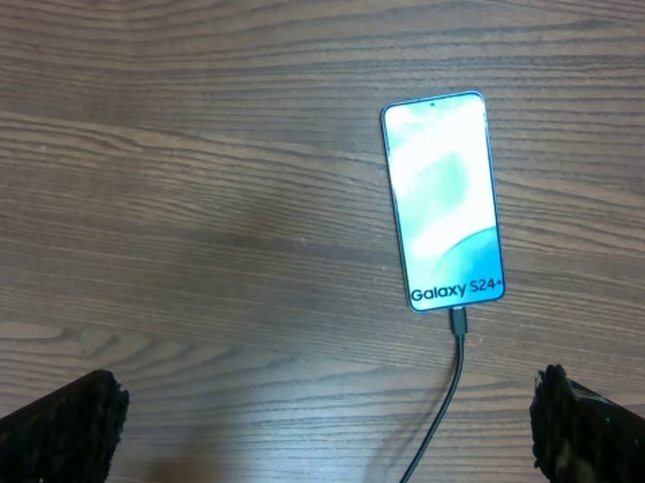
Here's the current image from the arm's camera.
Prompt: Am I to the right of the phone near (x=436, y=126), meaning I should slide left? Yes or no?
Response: no

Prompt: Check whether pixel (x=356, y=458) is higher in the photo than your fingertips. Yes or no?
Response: no

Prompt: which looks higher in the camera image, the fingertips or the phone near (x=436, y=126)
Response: the phone near (x=436, y=126)

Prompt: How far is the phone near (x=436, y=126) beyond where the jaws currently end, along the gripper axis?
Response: 253 mm

